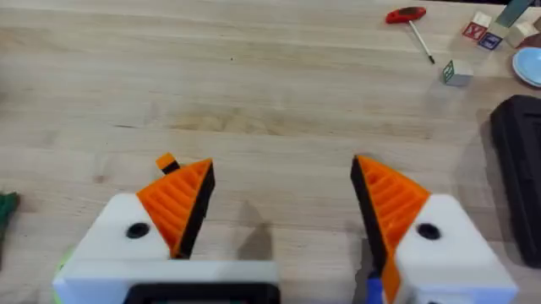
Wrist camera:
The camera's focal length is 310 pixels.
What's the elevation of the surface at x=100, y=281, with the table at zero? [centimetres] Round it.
31 centimetres.
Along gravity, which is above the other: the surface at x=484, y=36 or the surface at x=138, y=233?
The surface at x=138, y=233.
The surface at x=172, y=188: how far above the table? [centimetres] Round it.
27 centimetres.
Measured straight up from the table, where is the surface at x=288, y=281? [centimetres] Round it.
0 centimetres.
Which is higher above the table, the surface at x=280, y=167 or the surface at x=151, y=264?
The surface at x=151, y=264.
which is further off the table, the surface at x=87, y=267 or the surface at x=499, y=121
The surface at x=87, y=267.
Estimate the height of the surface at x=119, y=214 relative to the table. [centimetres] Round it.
29 centimetres.
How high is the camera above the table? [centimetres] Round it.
42 centimetres.
